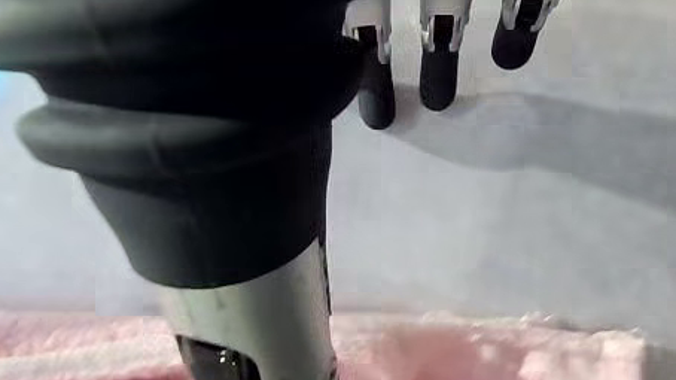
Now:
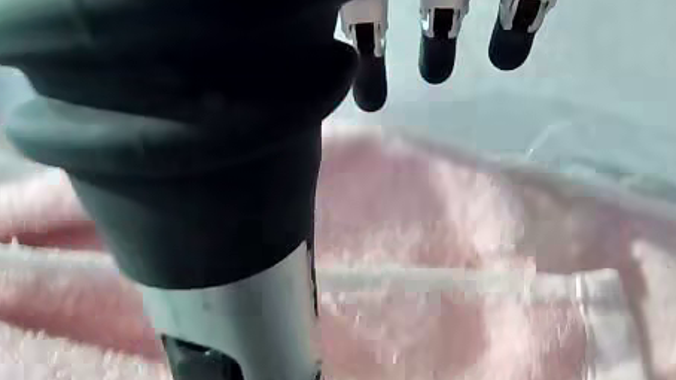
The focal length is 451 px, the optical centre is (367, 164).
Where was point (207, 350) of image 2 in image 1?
on the gripper
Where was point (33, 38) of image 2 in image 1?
on the gripper
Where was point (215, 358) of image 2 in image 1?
on the gripper
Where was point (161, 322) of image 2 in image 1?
on the gripper
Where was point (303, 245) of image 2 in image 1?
on the gripper
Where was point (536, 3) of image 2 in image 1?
on the gripper
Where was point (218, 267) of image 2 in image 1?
on the gripper
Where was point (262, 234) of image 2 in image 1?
on the gripper
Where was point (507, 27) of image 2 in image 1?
on the gripper
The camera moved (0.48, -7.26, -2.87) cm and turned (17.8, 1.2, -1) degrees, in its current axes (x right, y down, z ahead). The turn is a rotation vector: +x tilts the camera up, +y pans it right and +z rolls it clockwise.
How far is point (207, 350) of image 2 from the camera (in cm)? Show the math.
In image 1: it moves with the camera, so can't triangulate
Depth by eye ~ 6.7 cm
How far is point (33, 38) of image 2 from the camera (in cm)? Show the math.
In image 1: it moves with the camera, so can't triangulate
Depth by eye ~ 4.6 cm
